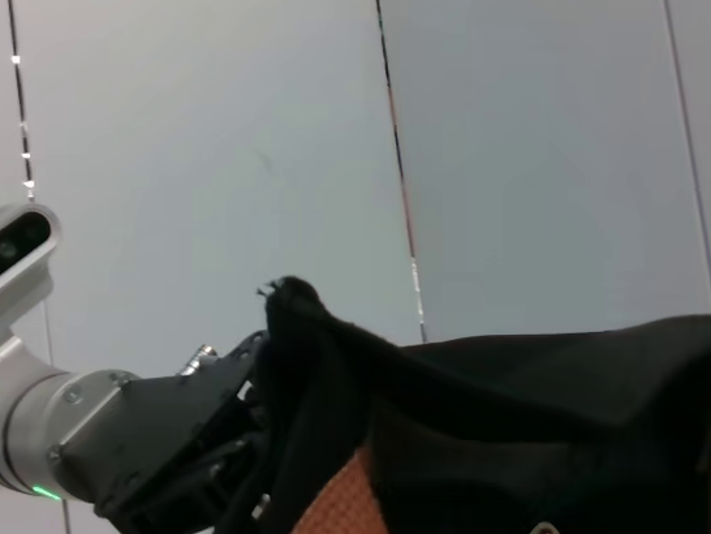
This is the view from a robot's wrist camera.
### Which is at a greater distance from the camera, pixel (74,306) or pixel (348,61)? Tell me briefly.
Pixel (348,61) is further.

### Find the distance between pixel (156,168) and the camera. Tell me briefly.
The camera is 30.9 in from pixel (156,168).

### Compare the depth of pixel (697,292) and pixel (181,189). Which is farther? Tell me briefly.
The more distant is pixel (181,189).

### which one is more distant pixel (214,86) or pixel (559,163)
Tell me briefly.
My answer is pixel (214,86).

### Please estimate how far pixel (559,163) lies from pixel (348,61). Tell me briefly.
Somewhere around 11.7 in.

